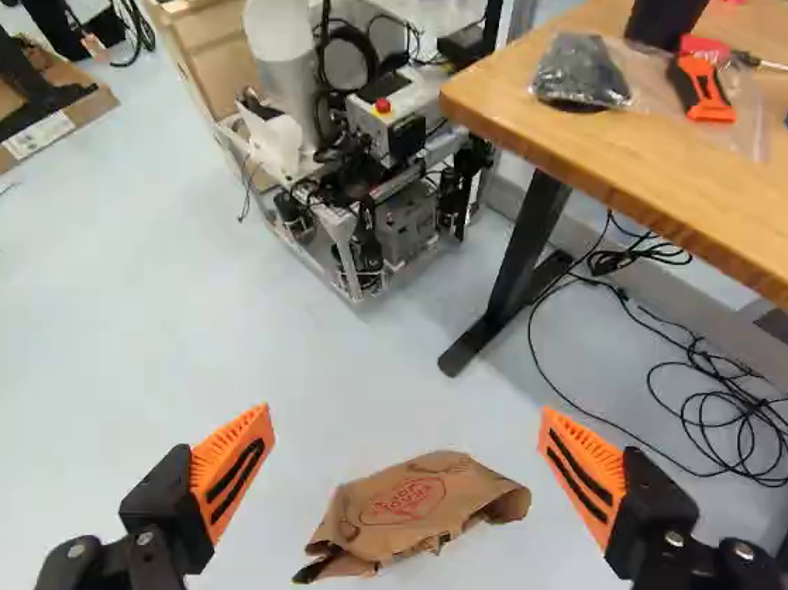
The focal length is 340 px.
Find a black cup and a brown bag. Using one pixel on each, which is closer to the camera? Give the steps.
Black cup: at (663, 17), depth ≈ 35.0 cm
Brown bag: at (415, 506), depth ≈ 60.9 cm
Comparison: 35.0 < 60.9
Closer: black cup
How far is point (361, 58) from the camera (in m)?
0.72
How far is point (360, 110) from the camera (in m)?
0.66
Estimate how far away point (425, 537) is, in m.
0.52
